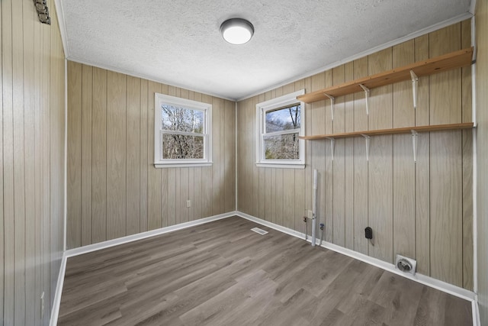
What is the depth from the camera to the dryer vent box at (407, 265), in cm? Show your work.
Edge pixels: (395, 261), (416, 268)
Actual size across the line of sight ≈ 22.5 cm
Apparent size = √((416 - 395)² + (268 - 261)²) = 22 px
Focal length ≈ 200 px
Distance from the camera = focal length · actual size / apparent size = 200 · 22.5 / 22 = 204.5 cm
